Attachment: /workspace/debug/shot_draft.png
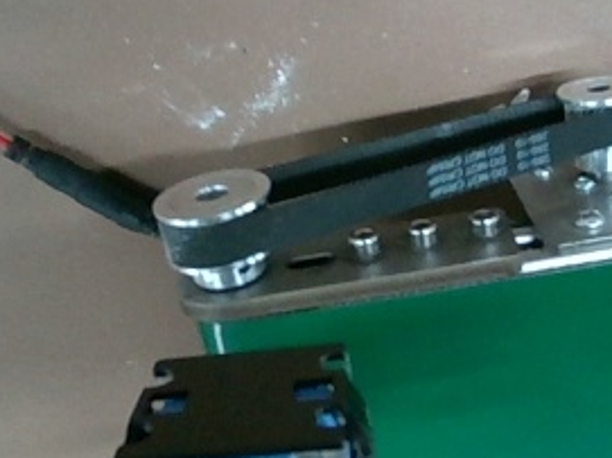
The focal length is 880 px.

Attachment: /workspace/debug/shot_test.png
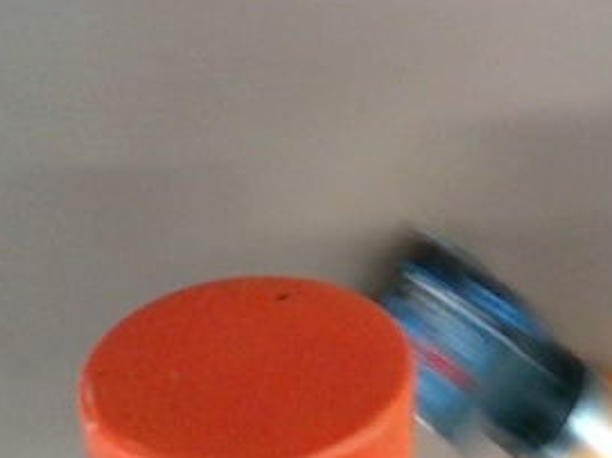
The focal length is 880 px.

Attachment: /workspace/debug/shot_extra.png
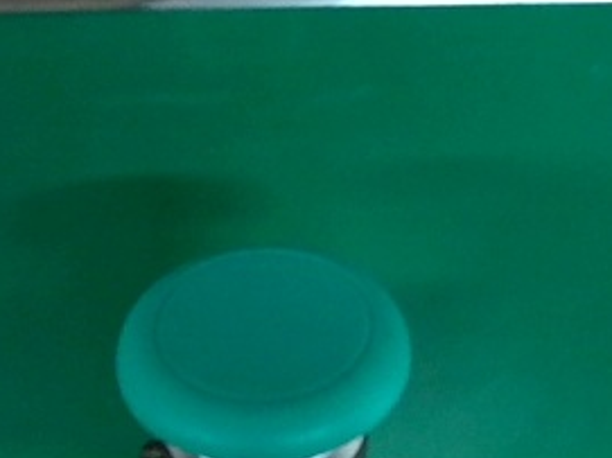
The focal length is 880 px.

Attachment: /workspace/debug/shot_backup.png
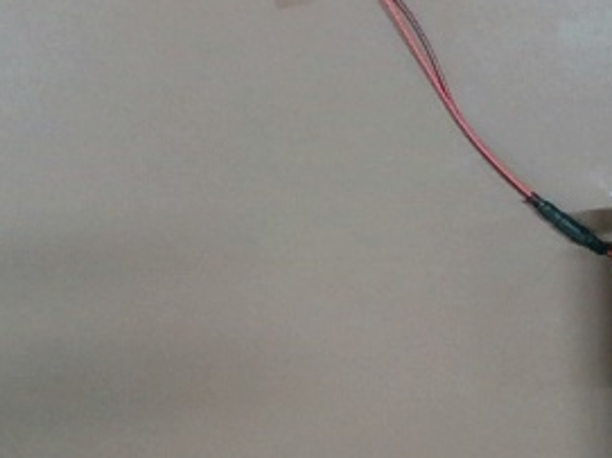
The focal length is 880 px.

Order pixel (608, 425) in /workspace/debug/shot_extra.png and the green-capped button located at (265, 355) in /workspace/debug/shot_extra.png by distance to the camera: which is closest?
green-capped button located at (265, 355) in /workspace/debug/shot_extra.png
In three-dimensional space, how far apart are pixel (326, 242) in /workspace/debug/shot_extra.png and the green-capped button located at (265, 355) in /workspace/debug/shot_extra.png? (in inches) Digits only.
2.1
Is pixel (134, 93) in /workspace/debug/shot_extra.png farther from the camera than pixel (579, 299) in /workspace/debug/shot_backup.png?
no
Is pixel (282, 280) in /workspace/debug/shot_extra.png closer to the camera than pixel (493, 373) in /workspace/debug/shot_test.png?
yes
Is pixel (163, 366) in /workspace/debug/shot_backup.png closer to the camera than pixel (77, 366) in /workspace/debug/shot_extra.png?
no
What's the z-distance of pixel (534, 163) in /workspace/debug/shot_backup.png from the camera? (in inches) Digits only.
21.6
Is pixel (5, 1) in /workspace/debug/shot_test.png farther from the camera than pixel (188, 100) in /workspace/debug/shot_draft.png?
no
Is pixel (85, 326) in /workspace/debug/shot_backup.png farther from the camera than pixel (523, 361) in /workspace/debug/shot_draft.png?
yes
